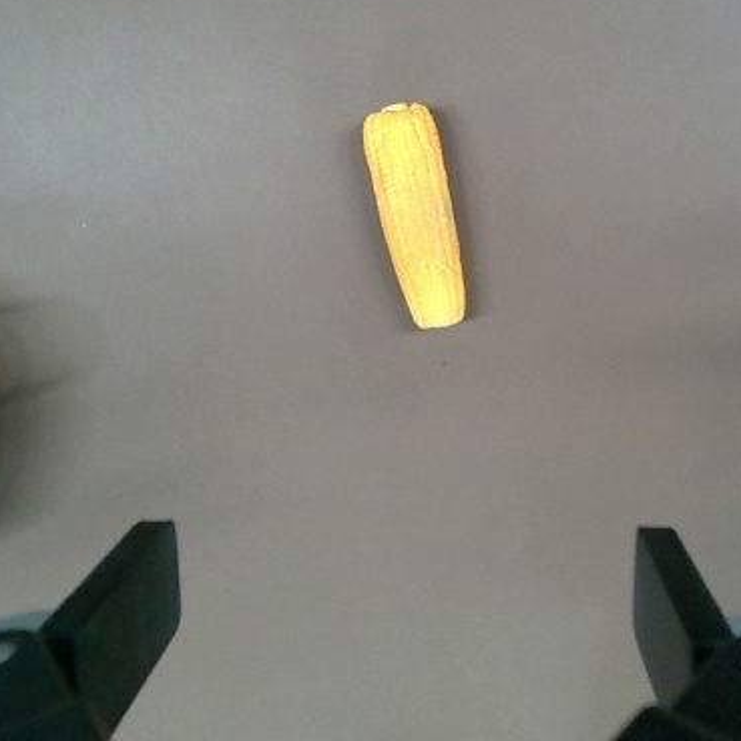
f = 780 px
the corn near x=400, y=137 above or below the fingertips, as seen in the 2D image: above
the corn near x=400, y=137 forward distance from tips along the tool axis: 363 mm
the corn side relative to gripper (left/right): left
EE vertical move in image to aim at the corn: up
